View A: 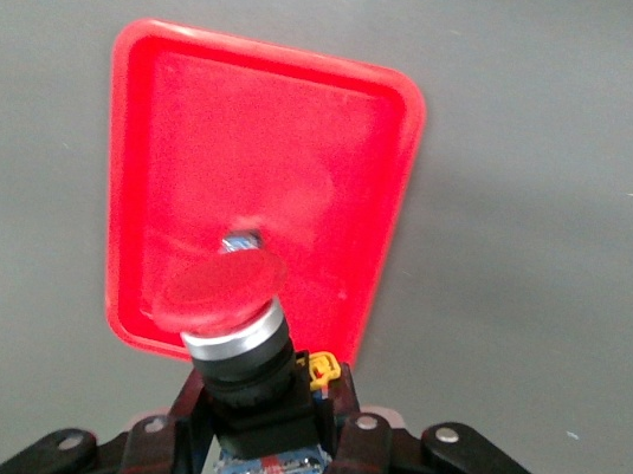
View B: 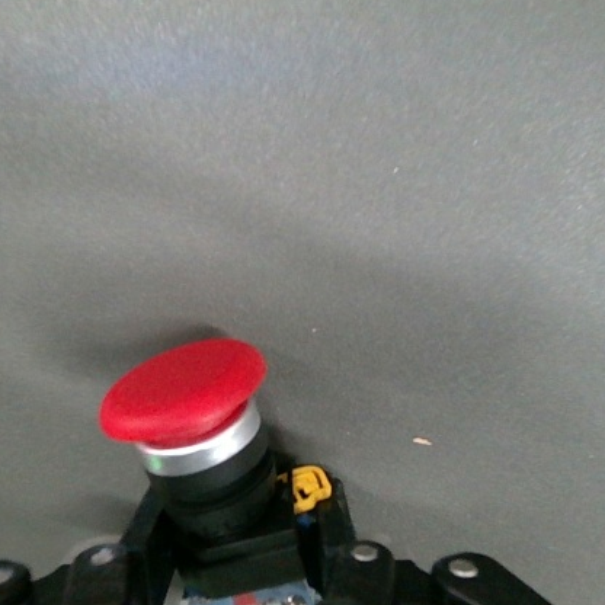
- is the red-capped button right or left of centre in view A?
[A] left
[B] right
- [A] left
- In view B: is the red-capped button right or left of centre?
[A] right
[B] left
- [B] left
